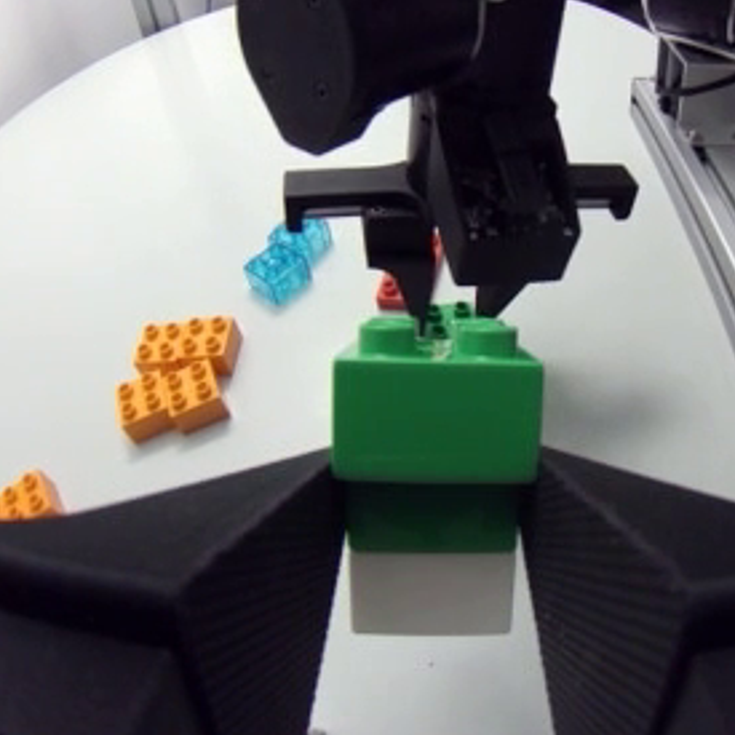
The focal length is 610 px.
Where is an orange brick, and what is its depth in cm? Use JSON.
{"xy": [25, 501], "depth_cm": 27.3}
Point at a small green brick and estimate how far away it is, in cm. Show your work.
Location: (436, 394)
Endpoints: (335, 394), (541, 394)
Apparent span = 541 - 335 = 206 px
Physical span ≈ 3.4 cm
Distance from the camera = focal length · physical span / apparent span = 610 · 3.4 / 206 = 10.1 cm
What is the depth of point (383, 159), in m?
0.500
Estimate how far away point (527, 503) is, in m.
0.102
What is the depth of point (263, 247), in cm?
43.4
